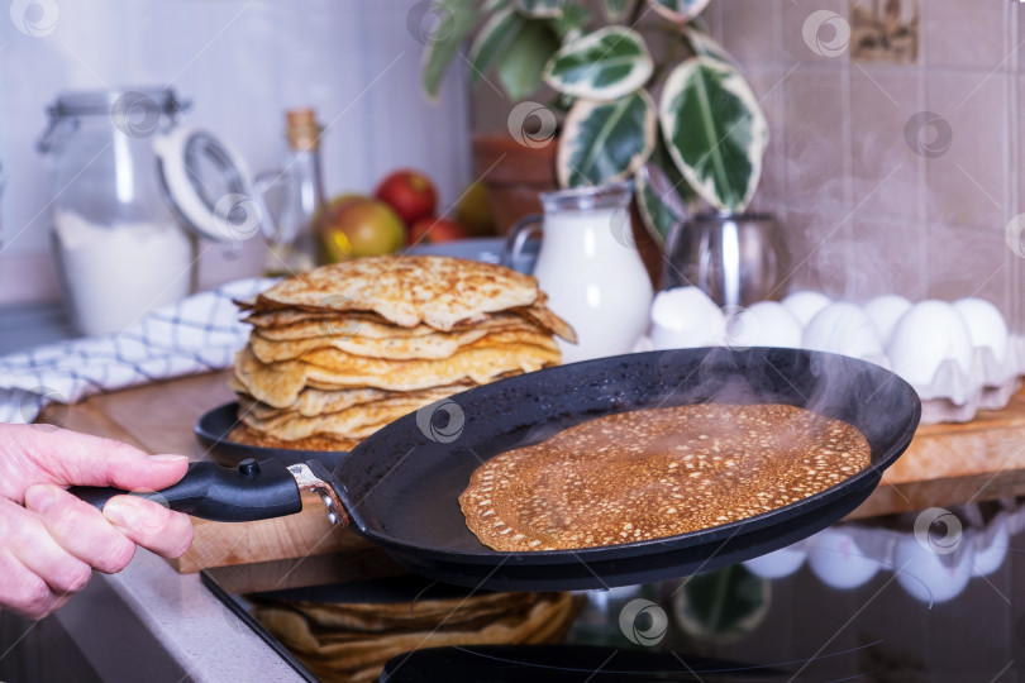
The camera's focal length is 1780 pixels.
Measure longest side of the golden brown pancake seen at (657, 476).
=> It comes to about 0.186 m.
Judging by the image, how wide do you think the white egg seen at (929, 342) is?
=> That'd be about 0.045 m.
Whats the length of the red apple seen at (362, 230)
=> 0.069 m.
